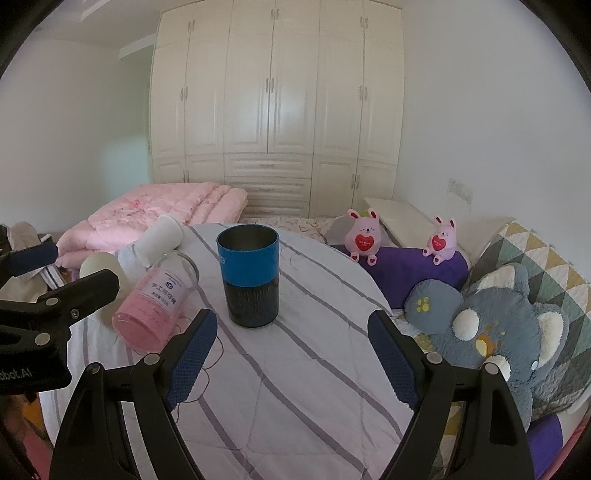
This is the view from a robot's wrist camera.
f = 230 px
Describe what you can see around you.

Black gripper fingers with blue pads reach over a surface covered by a white cloth with grey stripes, where a few cups and a clear container with something pink sit. Behind it are pink bedding and a tall white cabinet. On the right are two pink rabbit figures with red hearts, a grey plush toy and a patterned cushion.

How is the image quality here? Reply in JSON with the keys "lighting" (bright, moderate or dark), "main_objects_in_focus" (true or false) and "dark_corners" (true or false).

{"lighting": "moderate", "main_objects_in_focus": true, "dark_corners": true}

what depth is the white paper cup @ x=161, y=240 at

Roughly 35.4 cm.

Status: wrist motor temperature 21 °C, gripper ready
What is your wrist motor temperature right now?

21 °C

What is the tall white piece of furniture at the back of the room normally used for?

It is normally used for storing clothes and other household items.

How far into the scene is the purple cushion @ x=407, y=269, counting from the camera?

Approximately 66.7 cm.

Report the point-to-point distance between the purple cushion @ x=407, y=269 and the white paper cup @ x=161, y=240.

Roughly 68.1 cm in a straight line.

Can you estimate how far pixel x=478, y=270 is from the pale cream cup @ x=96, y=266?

~100.6 cm

